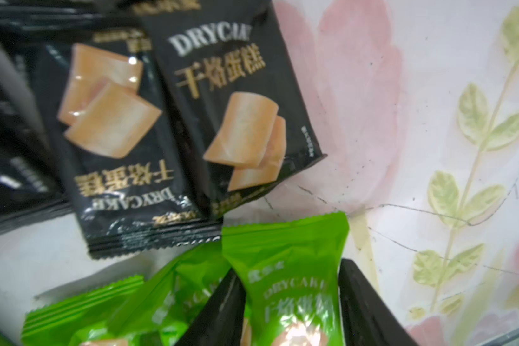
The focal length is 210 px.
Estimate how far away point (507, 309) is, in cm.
17.0
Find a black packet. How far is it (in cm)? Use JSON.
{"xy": [123, 176], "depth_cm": 7.4}
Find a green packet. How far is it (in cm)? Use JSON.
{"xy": [303, 312], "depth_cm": 8.3}
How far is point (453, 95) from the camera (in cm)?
10.7
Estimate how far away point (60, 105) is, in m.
0.066
